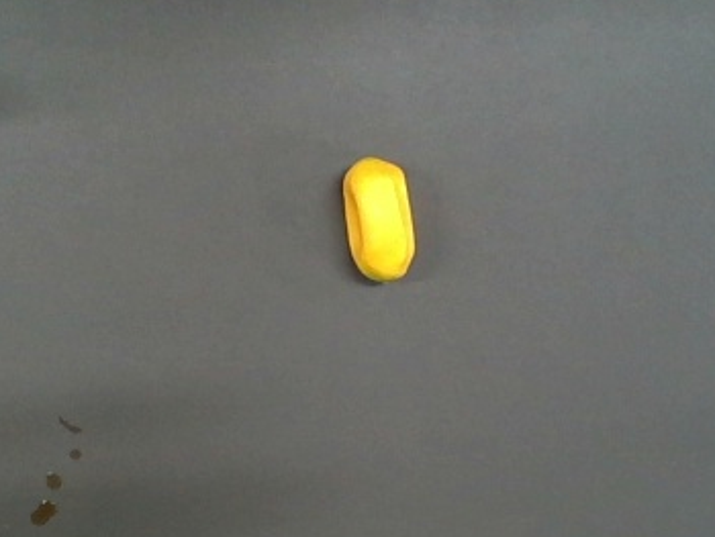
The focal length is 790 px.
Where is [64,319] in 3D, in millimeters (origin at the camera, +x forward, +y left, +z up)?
(553, 210, -37)

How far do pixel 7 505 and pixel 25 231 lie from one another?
208mm

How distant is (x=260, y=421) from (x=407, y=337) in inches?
4.93

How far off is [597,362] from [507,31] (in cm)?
24.7

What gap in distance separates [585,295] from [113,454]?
36.8 cm

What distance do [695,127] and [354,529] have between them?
38.6 centimetres

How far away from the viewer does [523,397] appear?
1.943 feet

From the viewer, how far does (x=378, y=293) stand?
0.57 metres

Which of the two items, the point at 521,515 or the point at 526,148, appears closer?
the point at 526,148

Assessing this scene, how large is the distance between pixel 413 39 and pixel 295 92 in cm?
8.8

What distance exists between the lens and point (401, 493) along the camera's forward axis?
0.59 metres

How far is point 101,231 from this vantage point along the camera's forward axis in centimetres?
54.8

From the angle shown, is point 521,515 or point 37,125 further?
point 521,515

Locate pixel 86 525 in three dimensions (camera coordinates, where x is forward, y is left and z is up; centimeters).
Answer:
(57.5, 20.6, -19.6)

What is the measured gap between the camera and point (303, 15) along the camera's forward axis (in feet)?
1.78

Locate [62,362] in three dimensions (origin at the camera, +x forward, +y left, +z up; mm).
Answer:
(557, 214, -68)

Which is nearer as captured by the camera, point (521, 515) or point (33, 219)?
point (33, 219)

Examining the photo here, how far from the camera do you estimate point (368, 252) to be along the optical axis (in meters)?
0.52

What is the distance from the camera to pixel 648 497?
613 mm

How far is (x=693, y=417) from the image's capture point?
0.61m

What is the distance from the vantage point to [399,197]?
0.52 m
